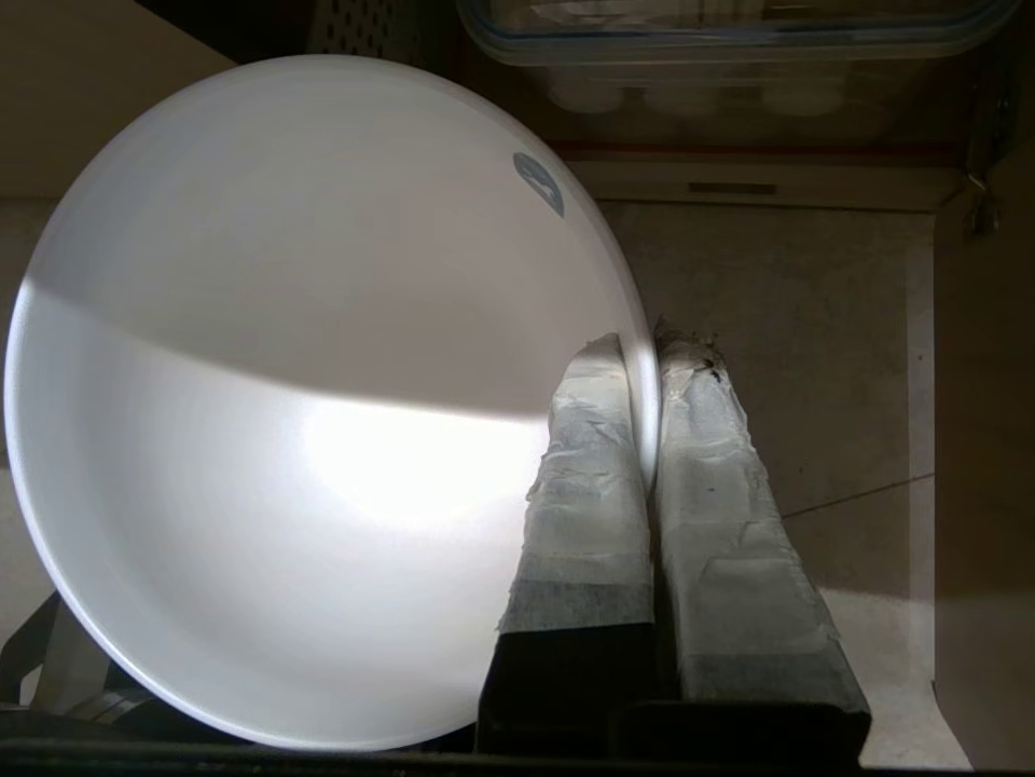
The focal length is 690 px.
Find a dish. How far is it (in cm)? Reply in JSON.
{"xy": [301, 410], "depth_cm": 15.8}
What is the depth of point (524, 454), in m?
0.158
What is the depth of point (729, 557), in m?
0.083
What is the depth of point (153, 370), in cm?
14.0
